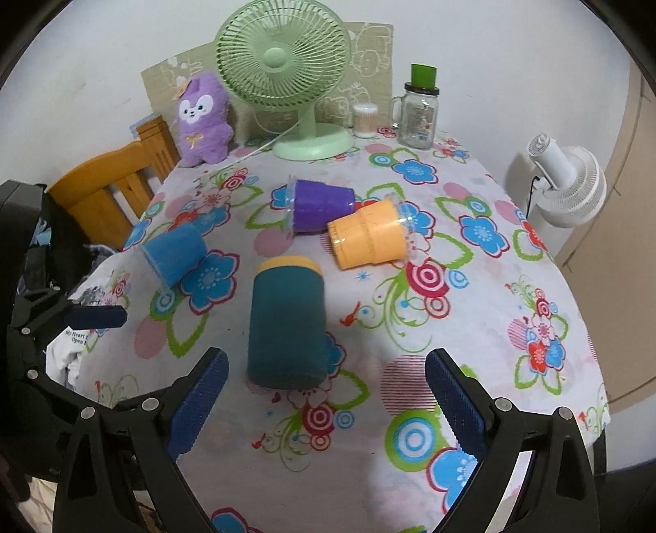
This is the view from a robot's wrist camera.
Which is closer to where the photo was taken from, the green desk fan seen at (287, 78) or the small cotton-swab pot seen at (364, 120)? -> Looks like the green desk fan.
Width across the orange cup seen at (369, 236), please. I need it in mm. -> Somewhere near 75 millimetres.
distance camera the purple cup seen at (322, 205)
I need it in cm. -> Maybe 27.6 centimetres.
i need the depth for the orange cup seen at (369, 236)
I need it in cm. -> The orange cup seen at (369, 236) sits about 24.1 centimetres away.
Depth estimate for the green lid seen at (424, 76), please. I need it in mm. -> Maybe 337 millimetres.
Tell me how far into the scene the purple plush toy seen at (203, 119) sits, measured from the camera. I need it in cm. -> Close to 41.0 centimetres.
